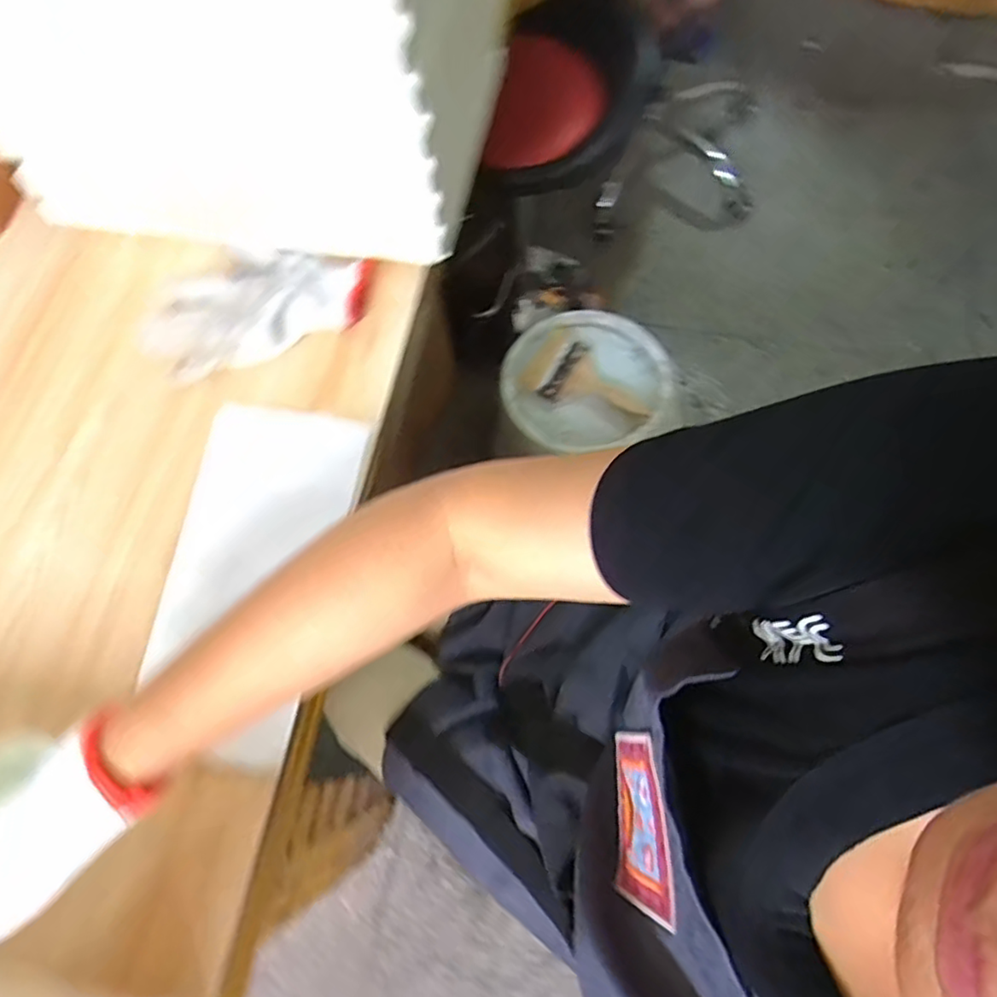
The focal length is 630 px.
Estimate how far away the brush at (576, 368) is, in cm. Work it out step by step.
Edge pixels: (547, 336), (645, 420)
Actual size parallel to the image plane ~ 19.1 cm
Size in pixels = sqrt((645 - 547)**2 + (420 - 336)**2) = 129 px
Distance = focal length * actual size / size in pixels = 630 * 19.1 / 129 = 93.3 cm
